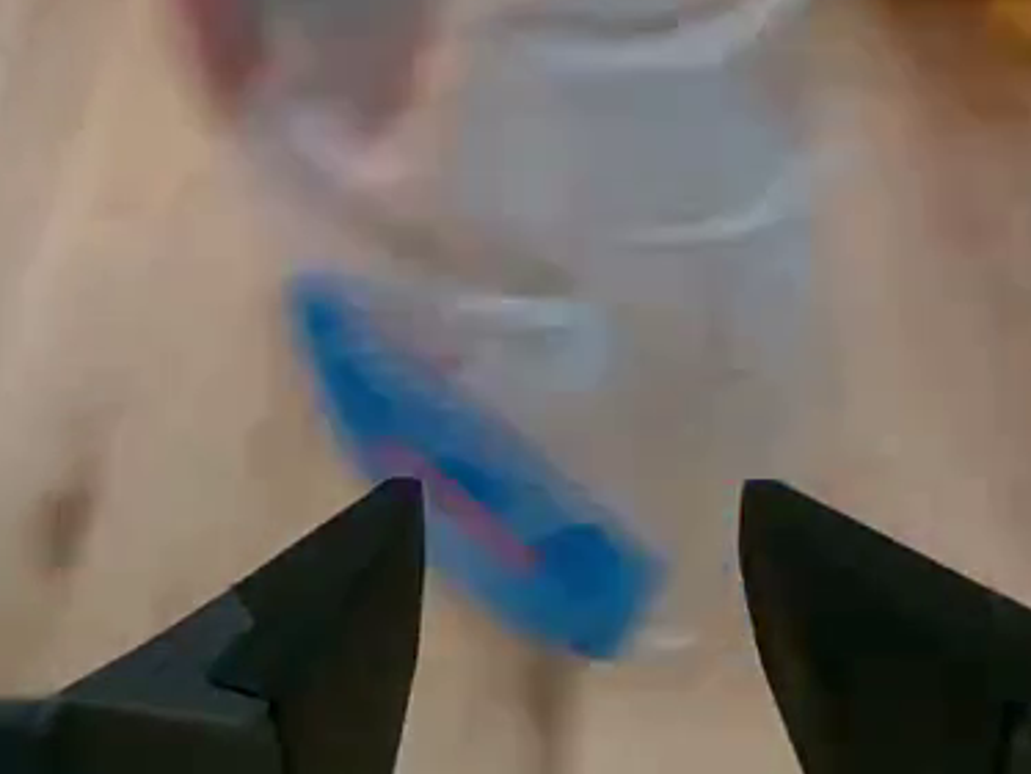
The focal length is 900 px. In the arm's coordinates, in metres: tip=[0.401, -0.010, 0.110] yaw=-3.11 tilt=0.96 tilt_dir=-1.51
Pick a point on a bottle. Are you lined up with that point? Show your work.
Bottle: at (530, 276)
Going straight down, the gripper lands at: (578, 745)
Offset right in the picture ≈ -0.009 m
Offset up in the picture ≈ 0.139 m
Picture right, in the arm's axes = (cos(yaw), sin(yaw)) = (cos(-3.11), sin(-3.11)) = (-1.000, -0.032)
Picture up, in the arm's axes = (-sin(yaw), cos(yaw)) = (0.032, -1.000)
Move = offset right · picture right + offset up · picture up = -0.009 · (-1.000, -0.032) + 0.139 · (0.032, -1.000) = (0.013, -0.139) m
Goal = tip + move = (0.401, -0.010) + (0.013, -0.139) = (0.414, -0.149) m
Length of the move = √(0.013² + (-0.139)²) = 0.140 m
Lined up (within 0.02 m)? 0.140 ≥ 0.02, so no
